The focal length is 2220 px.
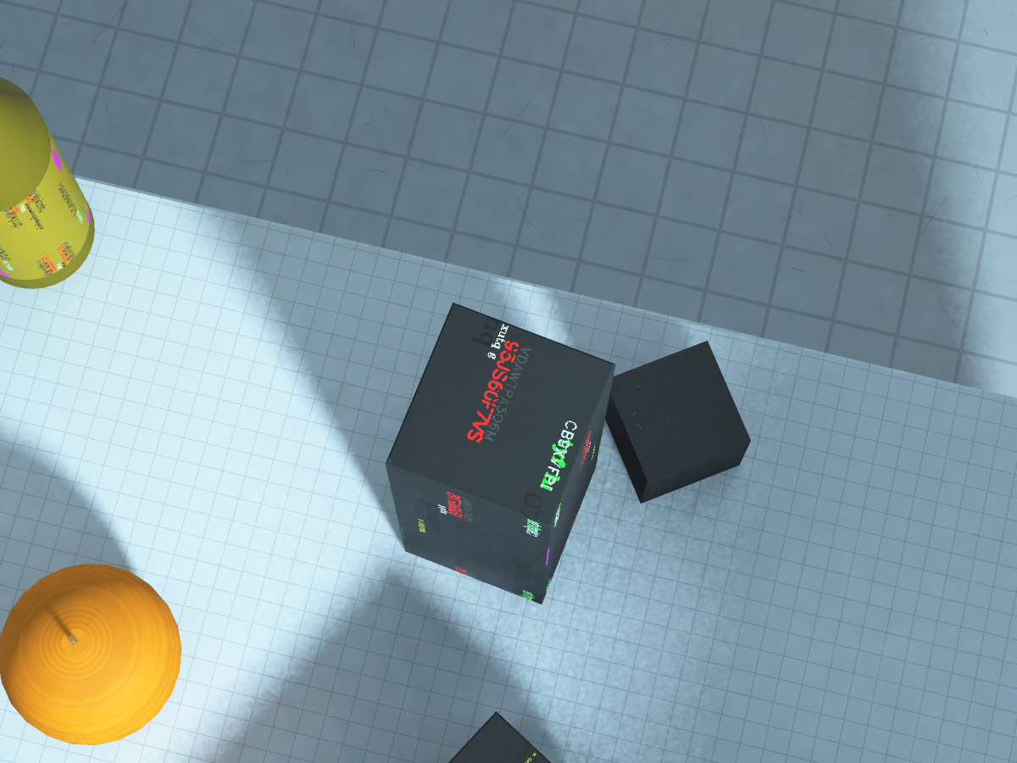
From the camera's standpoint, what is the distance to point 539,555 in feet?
3.047

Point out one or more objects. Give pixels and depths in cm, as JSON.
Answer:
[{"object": "cube", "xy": [675, 422], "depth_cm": 101.7}]

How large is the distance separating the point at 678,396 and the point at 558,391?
15.6 centimetres

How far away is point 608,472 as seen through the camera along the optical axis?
106.4cm

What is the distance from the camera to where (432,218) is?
1.803 m

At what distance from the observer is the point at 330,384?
1.075 meters

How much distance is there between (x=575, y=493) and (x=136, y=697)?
214 mm

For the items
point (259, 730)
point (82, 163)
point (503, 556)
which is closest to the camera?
point (503, 556)

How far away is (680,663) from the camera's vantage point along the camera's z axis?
1041 mm

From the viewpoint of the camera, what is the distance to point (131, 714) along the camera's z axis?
0.980m

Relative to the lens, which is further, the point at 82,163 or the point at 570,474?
the point at 82,163

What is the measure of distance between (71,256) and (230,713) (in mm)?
233

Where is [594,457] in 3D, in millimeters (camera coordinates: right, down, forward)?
(39, 35, 1009)

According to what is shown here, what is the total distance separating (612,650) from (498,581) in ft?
0.209

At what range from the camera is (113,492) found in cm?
106.0

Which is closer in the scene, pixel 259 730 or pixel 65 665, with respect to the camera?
pixel 65 665

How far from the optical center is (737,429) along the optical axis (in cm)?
101.7

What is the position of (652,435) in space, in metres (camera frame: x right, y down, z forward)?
(0.066, 0.025, 1.016)
